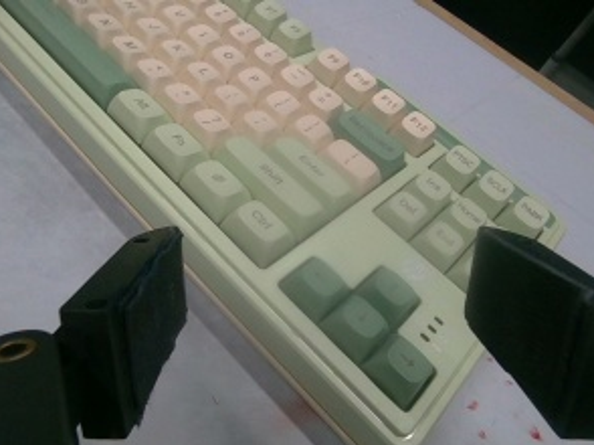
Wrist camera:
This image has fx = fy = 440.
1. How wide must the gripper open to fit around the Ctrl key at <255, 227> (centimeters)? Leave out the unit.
2.2
